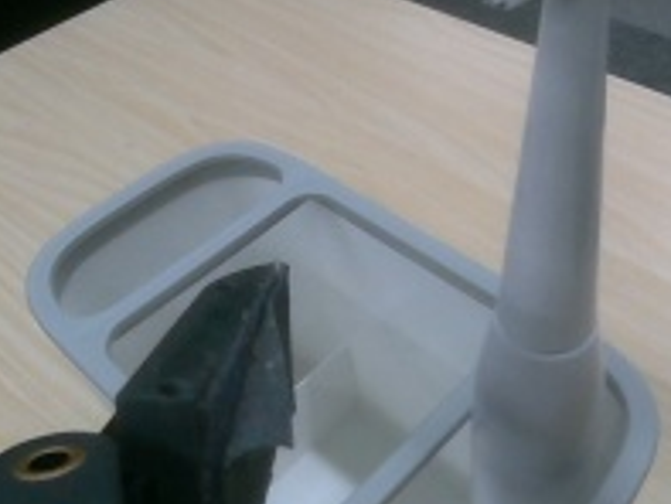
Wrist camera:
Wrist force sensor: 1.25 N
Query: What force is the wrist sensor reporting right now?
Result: The wrist sensor is reporting a force of 1.25 N.
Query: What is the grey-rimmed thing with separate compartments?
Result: It is a holder or caddy for keeping small items in.
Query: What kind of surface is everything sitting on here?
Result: It is a light surface with a wood-grain look.
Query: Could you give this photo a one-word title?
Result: Organizer
Query: Range to the surface at <662, 151>? Use a full sentence.
Result: Seen from the camera, the surface at <662, 151> lies at a depth of 35.7cm.
Query: What's the z-distance of the white toothbrush near <550, 250> from the camera? Use a full sentence.
Result: The white toothbrush near <550, 250> is at a depth of 9.6cm.
